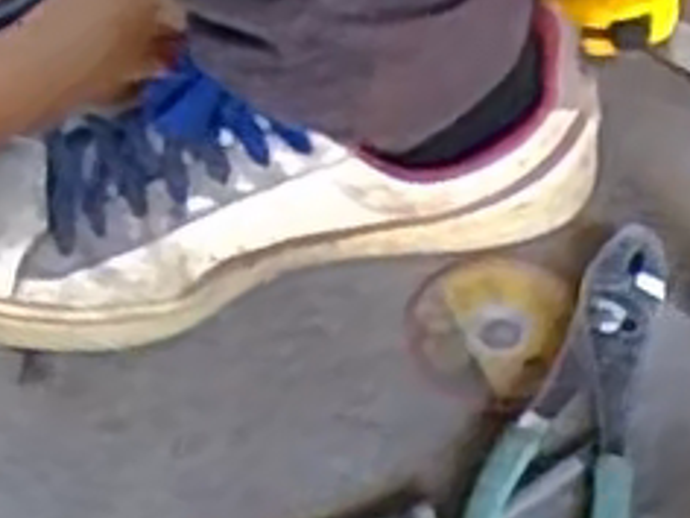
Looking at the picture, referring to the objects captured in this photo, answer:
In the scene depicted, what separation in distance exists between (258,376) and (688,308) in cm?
17.0

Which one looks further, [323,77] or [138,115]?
[138,115]

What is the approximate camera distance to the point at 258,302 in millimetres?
703

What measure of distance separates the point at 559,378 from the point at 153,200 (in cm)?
16.8

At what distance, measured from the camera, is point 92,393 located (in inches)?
27.09

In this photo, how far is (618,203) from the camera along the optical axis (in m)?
0.73

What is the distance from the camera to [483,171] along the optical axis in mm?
659

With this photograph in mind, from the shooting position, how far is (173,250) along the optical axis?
2.168 feet

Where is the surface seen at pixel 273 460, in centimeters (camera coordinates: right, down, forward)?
(-2.7, 7.7, 66.0)

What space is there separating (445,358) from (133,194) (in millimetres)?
137

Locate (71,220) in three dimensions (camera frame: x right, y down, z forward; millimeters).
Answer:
(-106, -15, 666)

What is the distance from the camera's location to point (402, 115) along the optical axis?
1.990ft

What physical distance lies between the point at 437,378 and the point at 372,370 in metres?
0.03

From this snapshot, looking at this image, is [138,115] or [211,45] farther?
[138,115]

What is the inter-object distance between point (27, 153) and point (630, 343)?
250mm

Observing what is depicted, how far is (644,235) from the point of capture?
0.69m

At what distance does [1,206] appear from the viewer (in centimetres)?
67.5

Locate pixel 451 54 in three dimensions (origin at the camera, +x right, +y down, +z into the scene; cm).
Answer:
(3.8, -7.3, 62.3)

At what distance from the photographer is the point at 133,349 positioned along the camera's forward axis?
0.70 meters

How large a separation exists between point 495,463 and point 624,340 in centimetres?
7.7

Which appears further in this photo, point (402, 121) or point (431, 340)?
point (431, 340)
